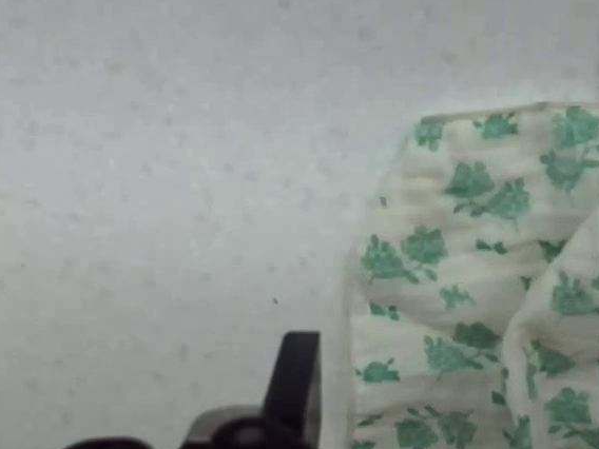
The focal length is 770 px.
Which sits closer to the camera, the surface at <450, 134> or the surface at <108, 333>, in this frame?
The surface at <450, 134>
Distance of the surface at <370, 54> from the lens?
24 centimetres
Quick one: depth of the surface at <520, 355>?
22 centimetres
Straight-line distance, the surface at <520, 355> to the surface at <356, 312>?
6 centimetres
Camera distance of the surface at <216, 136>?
26 centimetres
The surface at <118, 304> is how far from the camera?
28 centimetres
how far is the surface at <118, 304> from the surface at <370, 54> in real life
12 centimetres
